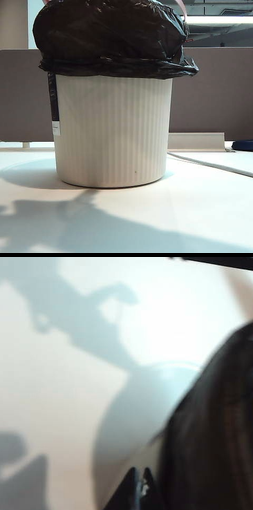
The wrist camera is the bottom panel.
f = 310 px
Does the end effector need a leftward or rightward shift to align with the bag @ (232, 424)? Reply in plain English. For alignment with the bag @ (232, 424), the direction of travel is right.
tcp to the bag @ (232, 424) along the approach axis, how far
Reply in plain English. The forward offset of the bag @ (232, 424) from the gripper's fingertips along the approach axis is 5.6cm.
